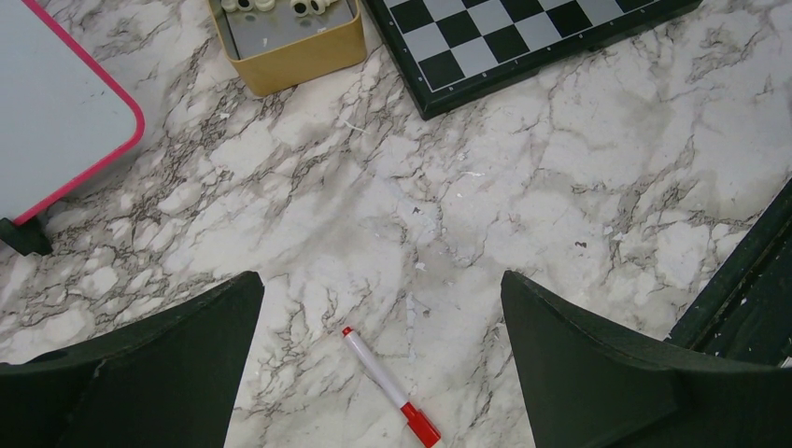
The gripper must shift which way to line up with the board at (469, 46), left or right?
right
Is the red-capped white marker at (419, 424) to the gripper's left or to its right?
right
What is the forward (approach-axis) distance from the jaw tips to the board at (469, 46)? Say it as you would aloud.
two hundred seventy-one millimetres
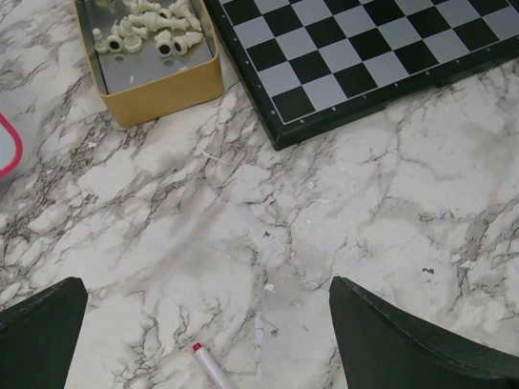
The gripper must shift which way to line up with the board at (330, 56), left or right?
right
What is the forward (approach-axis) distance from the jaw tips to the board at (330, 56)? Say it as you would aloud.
three hundred three millimetres
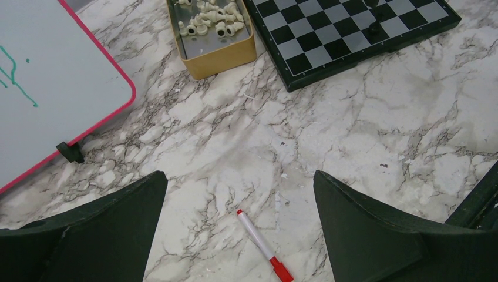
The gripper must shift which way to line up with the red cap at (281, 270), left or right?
right
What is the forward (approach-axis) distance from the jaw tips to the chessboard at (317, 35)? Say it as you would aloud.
three hundred five millimetres
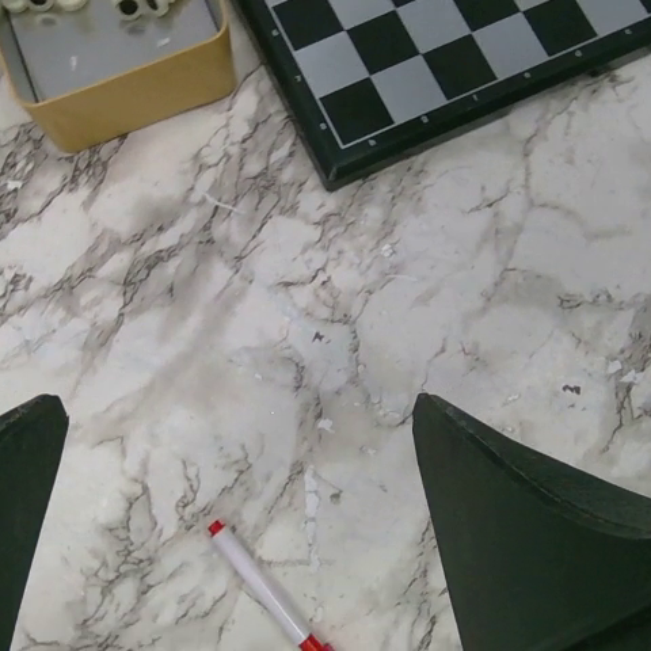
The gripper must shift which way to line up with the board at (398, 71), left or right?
right
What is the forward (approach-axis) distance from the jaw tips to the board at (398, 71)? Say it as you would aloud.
two hundred thirty-seven millimetres
